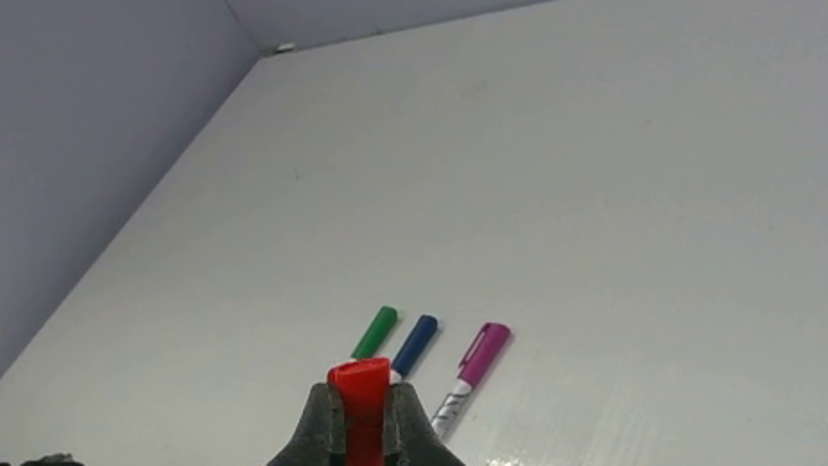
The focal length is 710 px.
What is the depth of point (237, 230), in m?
0.639
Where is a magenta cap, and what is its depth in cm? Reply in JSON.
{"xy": [493, 334], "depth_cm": 39.8}
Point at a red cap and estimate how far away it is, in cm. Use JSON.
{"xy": [362, 382], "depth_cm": 13.6}
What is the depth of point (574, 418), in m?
0.349
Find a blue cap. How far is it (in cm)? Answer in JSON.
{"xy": [425, 328], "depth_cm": 42.9}
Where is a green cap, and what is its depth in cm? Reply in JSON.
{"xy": [386, 319], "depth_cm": 45.2}
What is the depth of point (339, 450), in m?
0.105
